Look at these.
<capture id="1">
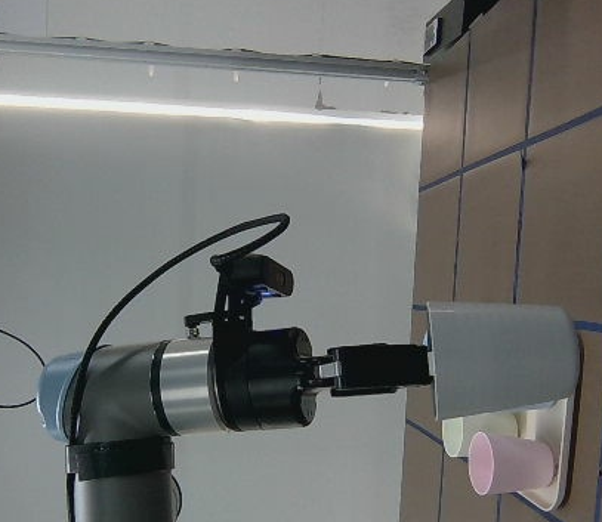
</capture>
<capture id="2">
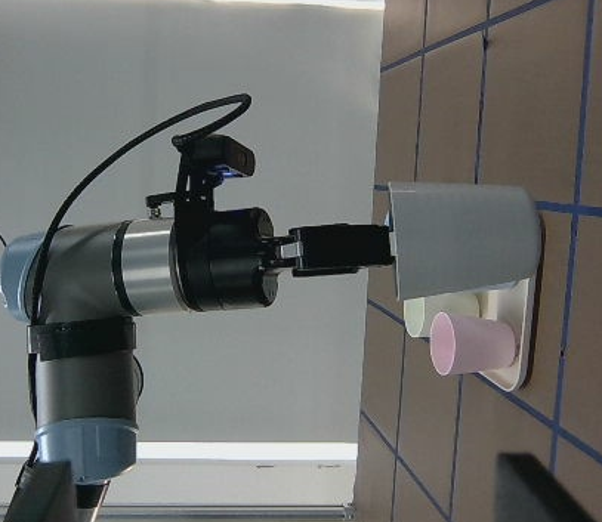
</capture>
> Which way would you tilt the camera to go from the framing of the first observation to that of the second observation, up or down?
Down.
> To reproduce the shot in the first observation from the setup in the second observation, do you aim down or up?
Up.
